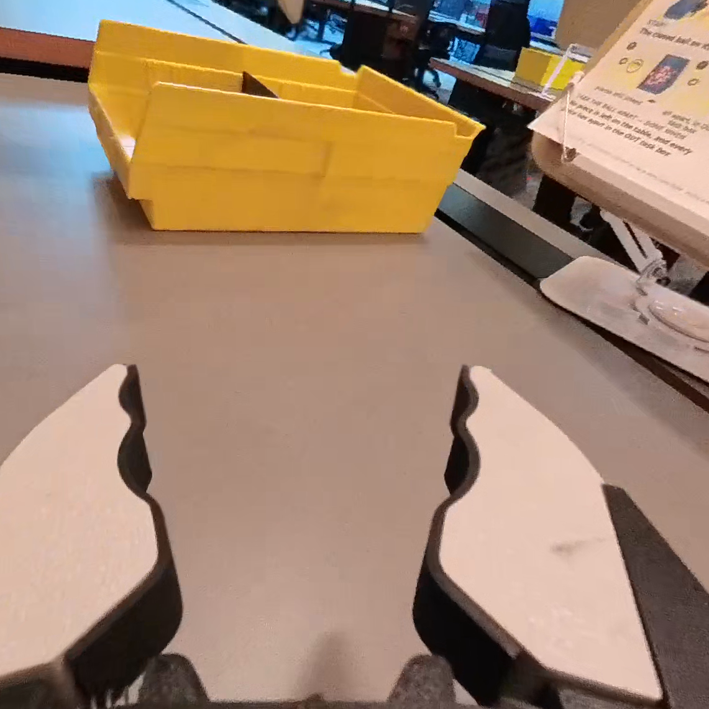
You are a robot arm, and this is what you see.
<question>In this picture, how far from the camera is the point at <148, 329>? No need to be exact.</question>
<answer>28 cm</answer>
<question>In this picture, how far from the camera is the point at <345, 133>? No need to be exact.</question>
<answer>40 cm</answer>
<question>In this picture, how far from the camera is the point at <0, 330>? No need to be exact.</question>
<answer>24 cm</answer>
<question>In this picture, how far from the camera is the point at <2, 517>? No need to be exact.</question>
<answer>7 cm</answer>
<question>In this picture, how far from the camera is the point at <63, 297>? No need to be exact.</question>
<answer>28 cm</answer>
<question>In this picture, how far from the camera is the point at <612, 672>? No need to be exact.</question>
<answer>6 cm</answer>
